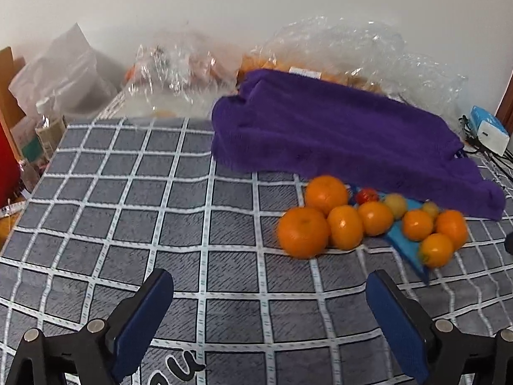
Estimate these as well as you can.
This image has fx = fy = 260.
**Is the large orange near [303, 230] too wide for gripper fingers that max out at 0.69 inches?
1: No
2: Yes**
2: Yes

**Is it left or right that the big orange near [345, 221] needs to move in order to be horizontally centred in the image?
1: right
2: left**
2: left

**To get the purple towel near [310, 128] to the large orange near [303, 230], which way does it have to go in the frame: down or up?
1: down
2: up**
1: down

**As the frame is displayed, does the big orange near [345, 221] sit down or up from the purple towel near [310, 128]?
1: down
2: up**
1: down

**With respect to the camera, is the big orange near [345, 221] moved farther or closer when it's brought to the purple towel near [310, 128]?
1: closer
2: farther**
2: farther

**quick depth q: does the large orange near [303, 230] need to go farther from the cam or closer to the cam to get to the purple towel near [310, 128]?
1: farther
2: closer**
1: farther

